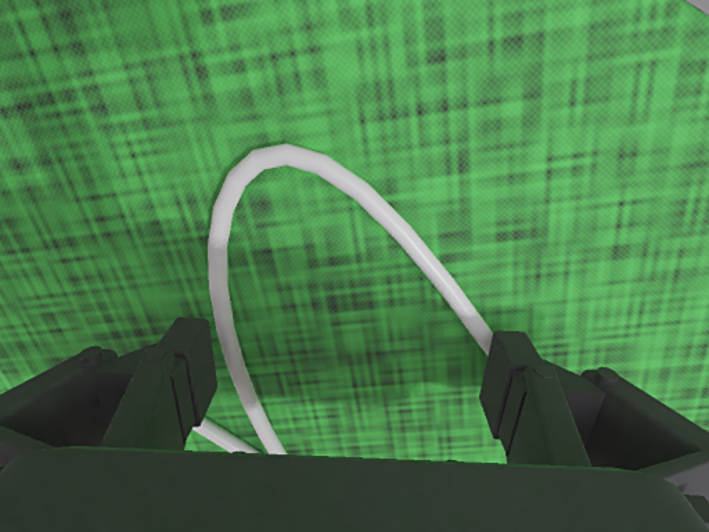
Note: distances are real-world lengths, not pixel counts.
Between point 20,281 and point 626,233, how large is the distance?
0.565 feet

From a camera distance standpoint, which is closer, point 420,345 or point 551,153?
point 551,153

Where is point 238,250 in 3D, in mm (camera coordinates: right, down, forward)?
(-32, -4, 115)

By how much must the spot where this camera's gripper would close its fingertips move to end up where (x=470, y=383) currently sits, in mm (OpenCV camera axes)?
(38, 9, 10)

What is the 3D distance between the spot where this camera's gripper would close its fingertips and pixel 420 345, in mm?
22

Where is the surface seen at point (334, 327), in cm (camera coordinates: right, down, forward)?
(-0.6, 1.9, 12.5)

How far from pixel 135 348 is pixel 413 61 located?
4.61 inches

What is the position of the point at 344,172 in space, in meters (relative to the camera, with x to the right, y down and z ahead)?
(-0.003, -0.023, 0.100)

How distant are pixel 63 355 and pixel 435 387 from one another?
0.398 feet

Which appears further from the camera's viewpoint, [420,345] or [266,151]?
[420,345]

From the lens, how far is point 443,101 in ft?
0.317

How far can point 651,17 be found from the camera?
0.287ft

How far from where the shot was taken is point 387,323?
12.3cm

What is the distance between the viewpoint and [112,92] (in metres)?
0.099

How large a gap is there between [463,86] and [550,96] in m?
0.020

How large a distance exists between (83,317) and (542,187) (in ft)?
0.452

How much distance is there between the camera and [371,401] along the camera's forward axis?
0.447 ft

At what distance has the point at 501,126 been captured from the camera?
98 millimetres

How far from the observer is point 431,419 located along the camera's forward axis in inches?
5.44

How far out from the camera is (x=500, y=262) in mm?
113

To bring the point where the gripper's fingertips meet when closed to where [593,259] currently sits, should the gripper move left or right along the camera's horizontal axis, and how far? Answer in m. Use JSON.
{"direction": "right", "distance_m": 0.066}

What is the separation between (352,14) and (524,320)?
92mm

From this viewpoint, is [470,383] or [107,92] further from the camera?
[470,383]

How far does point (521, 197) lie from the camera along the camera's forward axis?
0.345 ft
